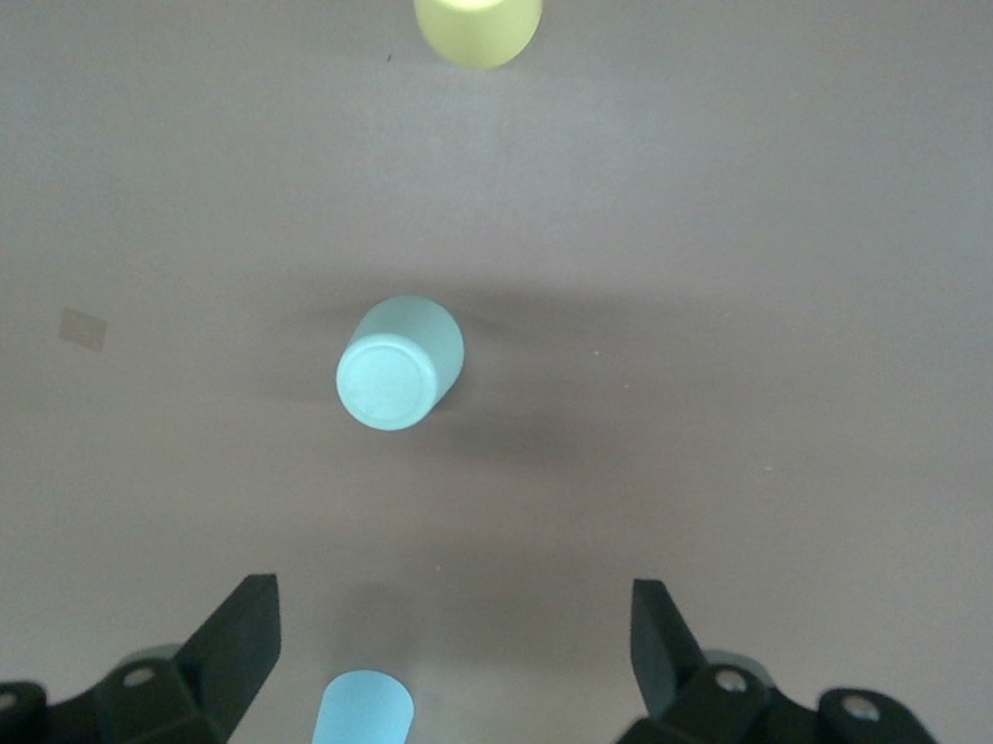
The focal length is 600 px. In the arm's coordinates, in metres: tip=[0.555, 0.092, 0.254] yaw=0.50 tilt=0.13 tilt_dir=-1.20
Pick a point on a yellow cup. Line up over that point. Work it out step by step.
Yellow cup: pixel (474, 31)
Spot straight below the gripper: (486, 370)
Error right in the image ≈ -0.001 m
Error up in the image ≈ 0.198 m
Image right, in the arm's axes = (cos(yaw), sin(yaw)) = (cos(0.50), sin(0.50)) = (0.878, 0.479)
Image up, in the arm's axes = (-sin(yaw), cos(yaw)) = (-0.479, 0.878)
Move = error right × image right + error up × image up = -0.001 × (0.878, 0.479) + 0.198 × (-0.479, 0.878) = (-0.096, 0.173) m
Target = tip + move = (0.555, 0.092) + (-0.096, 0.173) = (0.459, 0.265) m
Distance to move = √((-0.096)² + 0.173²) = 0.198 m
Lined up before the move (within 0.02 m)? 0.198 ≥ 0.02, so no
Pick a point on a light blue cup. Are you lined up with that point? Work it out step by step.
Light blue cup: pixel (401, 360)
Spot straight below the gripper: (486, 370)
Error right in the image ≈ -0.044 m
Error up in the image ≈ 0.026 m
Image right, in the arm's axes = (cos(yaw), sin(yaw)) = (cos(0.50), sin(0.50)) = (0.878, 0.479)
Image up, in the arm's axes = (-sin(yaw), cos(yaw)) = (-0.479, 0.878)
Move = error right × image right + error up × image up = -0.044 × (0.878, 0.479) + 0.026 × (-0.479, 0.878) = (-0.051, 0.002) m
Target = tip + move = (0.555, 0.092) + (-0.051, 0.002) = (0.504, 0.094) m
Distance to move = √((-0.051)² + 0.002²) = 0.051 m
Lined up (within 0.02 m)? 0.051 ≥ 0.02, so no
